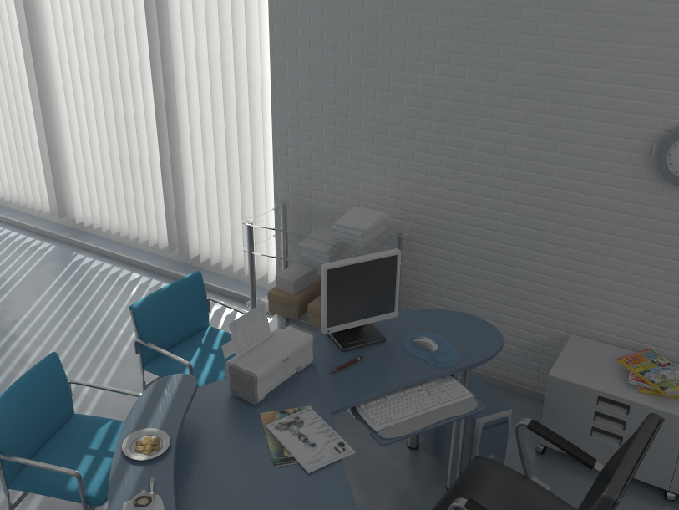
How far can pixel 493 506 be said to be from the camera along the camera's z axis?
2.87 metres

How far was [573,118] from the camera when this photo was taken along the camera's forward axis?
3.54m

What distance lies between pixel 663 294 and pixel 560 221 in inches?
23.1

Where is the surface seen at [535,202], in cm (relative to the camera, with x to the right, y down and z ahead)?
(99, -26, 379)

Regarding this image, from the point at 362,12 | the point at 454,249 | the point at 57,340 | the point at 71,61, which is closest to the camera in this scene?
the point at 362,12

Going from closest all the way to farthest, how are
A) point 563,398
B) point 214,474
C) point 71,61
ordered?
1. point 214,474
2. point 563,398
3. point 71,61

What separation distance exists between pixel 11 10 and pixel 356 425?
396 centimetres

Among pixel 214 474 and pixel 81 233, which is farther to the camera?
pixel 81 233

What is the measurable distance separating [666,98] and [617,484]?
1813mm

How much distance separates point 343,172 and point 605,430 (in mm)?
1949

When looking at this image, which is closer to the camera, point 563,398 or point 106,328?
point 563,398

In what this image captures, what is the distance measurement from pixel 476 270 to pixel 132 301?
7.94 feet

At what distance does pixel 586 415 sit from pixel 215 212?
9.10 feet

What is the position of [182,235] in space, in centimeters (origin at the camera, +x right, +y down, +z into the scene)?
(-115, -14, 535)

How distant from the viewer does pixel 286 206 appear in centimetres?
447

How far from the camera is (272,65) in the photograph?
429cm

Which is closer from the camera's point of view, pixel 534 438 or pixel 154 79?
pixel 534 438

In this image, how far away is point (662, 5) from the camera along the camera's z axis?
3.17 meters

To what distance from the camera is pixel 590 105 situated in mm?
3477

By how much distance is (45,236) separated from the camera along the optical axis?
605cm

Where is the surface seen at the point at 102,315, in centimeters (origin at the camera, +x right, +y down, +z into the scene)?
(-160, 41, 493)

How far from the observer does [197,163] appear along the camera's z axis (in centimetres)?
500

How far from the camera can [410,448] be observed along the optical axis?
3805mm
